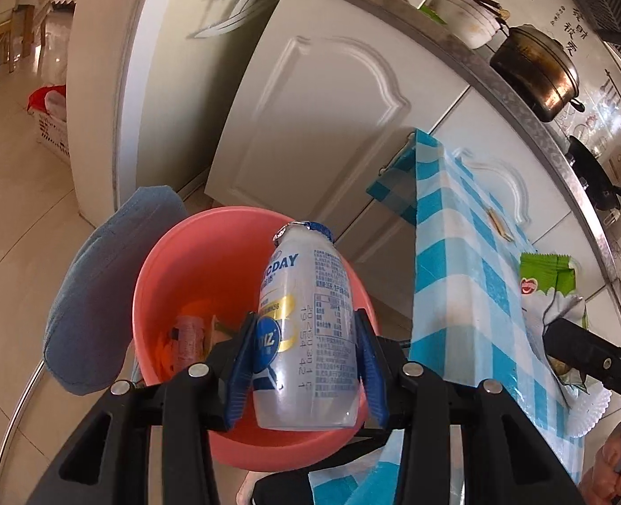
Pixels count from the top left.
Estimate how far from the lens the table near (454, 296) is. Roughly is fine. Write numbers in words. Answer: Twenty-one centimetres
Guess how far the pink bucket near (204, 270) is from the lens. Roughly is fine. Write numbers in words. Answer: Twenty-eight centimetres
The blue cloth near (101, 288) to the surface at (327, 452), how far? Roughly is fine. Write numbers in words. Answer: Twenty-two centimetres
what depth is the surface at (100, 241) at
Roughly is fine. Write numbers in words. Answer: Nineteen centimetres
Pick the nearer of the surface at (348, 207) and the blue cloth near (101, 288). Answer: The blue cloth near (101, 288)
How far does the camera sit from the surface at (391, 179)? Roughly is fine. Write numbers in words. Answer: Fifty-five centimetres
